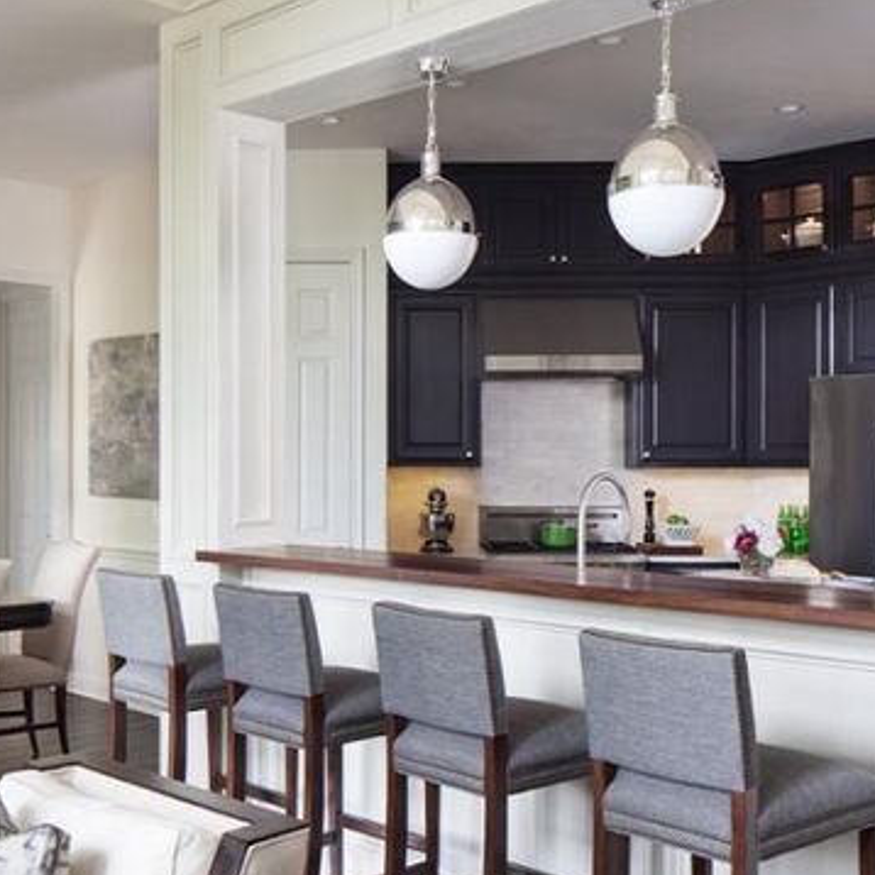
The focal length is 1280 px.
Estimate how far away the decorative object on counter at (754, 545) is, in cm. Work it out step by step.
Edge pixels: (754, 521), (754, 575)
Actual size ~ 23.6 cm
Apparent size = 575 - 521 = 54 px
Distance = focal length * actual size / apparent size = 1280 * 23.6 / 54 = 559.4 cm
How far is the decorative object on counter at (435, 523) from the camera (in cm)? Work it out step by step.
Edge pixels: (439, 486), (437, 552)
Actual size ~ 34.5 cm
Apparent size = sqrt((439 - 437)**2 + (552 - 486)**2) = 66 px
Distance = focal length * actual size / apparent size = 1280 * 34.5 / 66 = 669.1 cm
